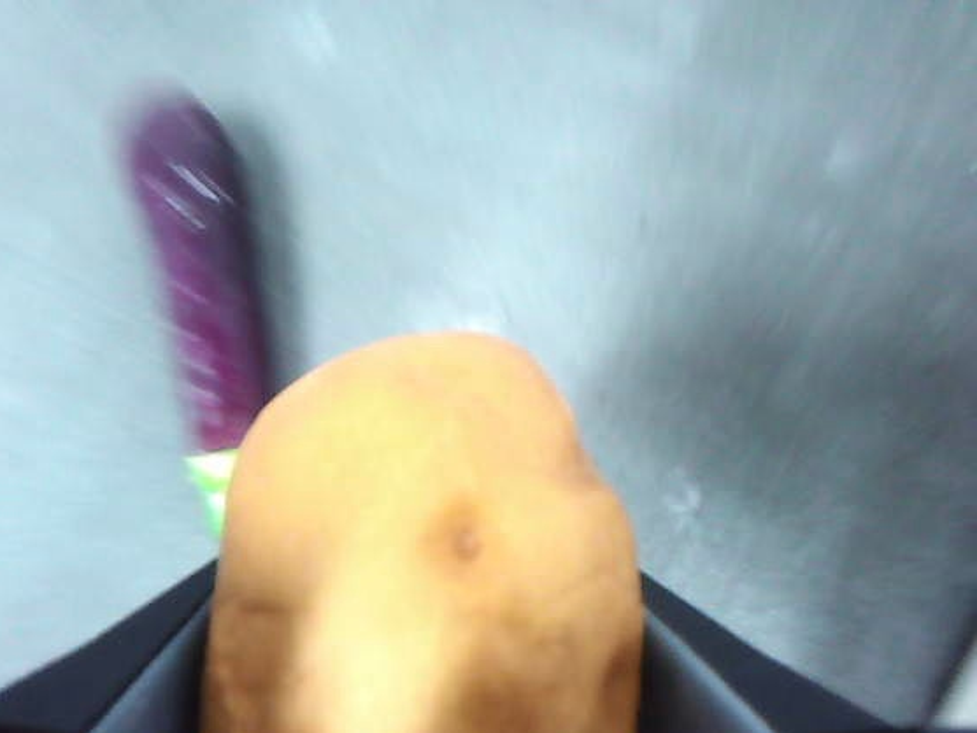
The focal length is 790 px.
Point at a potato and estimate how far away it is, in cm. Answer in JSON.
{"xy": [425, 598], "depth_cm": 8.0}
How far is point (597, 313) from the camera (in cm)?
29.8
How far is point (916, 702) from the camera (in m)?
0.250
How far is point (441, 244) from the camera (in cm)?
31.4
